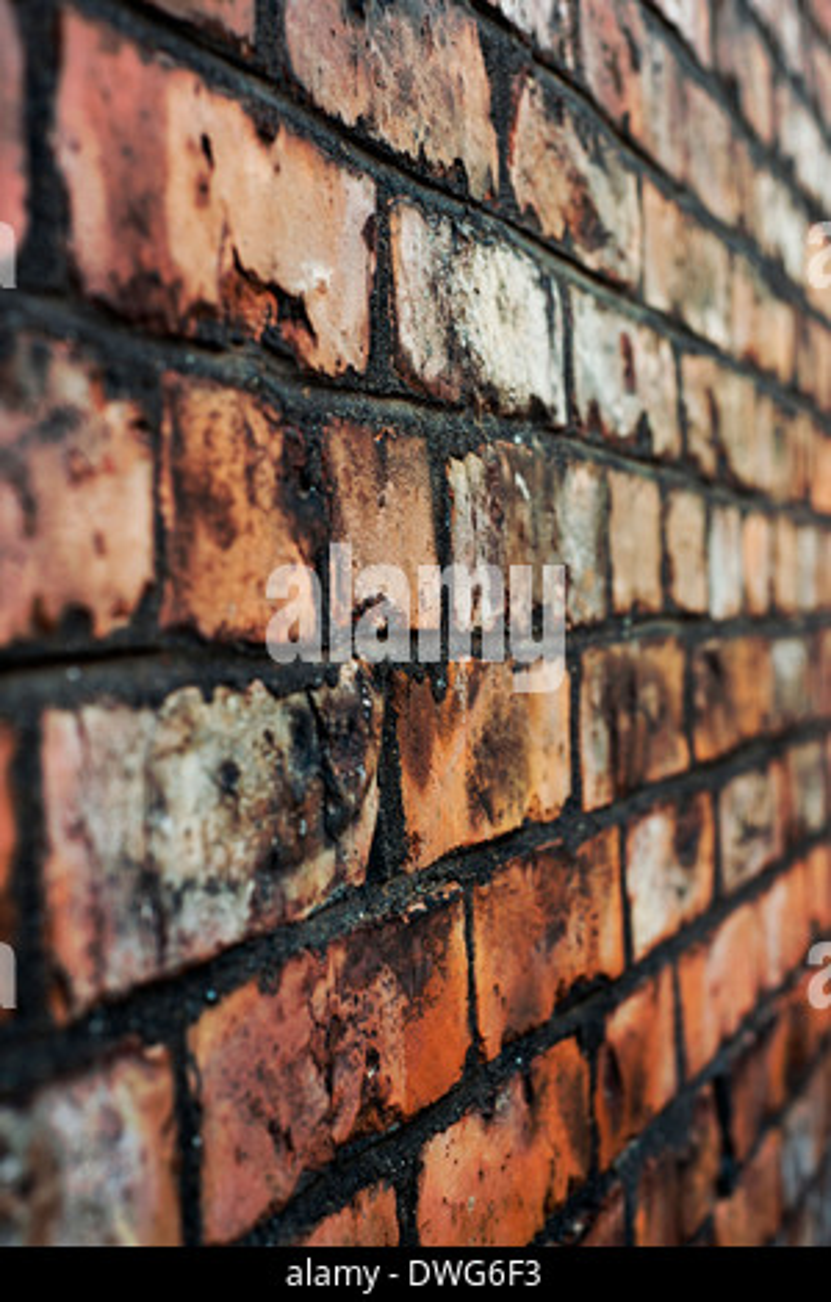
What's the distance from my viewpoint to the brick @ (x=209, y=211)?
I'd say 579 mm.
